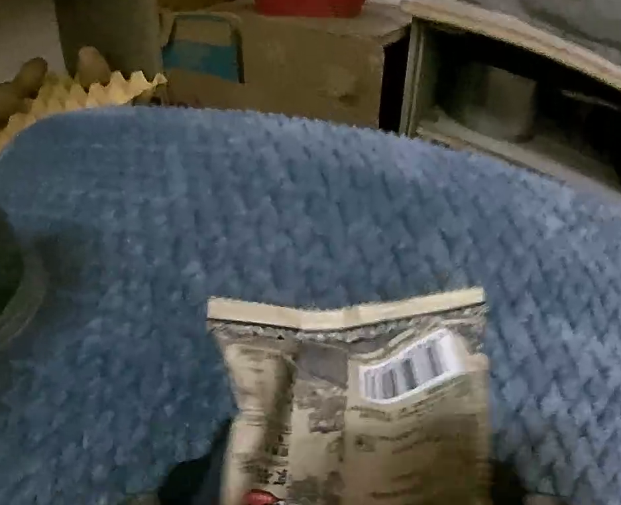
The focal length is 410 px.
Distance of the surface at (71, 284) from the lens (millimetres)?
about 158 mm
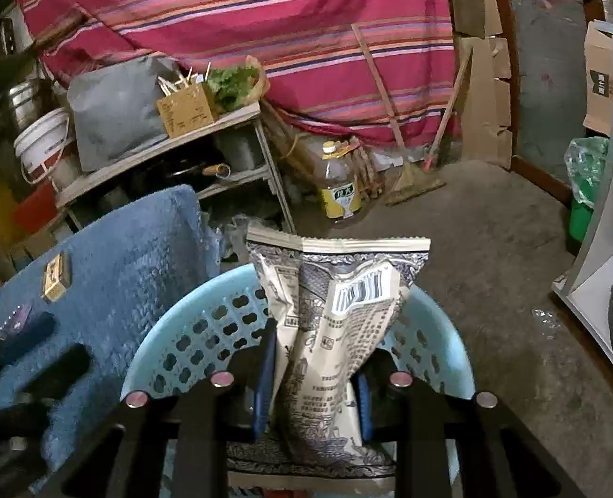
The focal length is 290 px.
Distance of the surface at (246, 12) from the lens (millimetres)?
about 805 mm
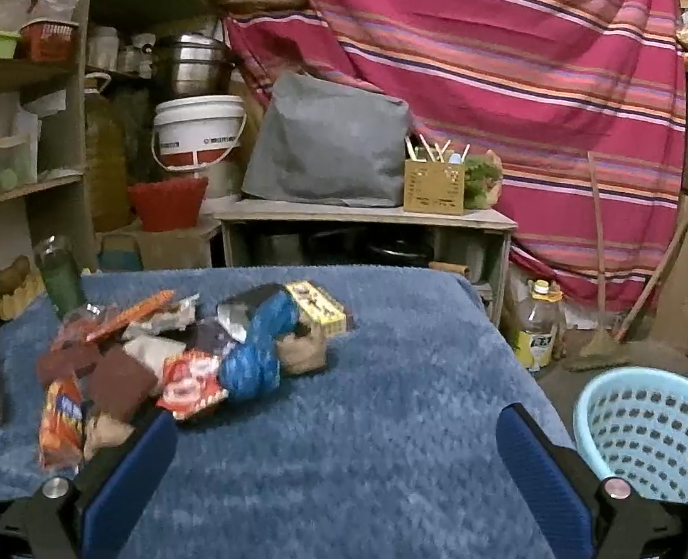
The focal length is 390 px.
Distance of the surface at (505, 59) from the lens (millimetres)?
about 1081 mm
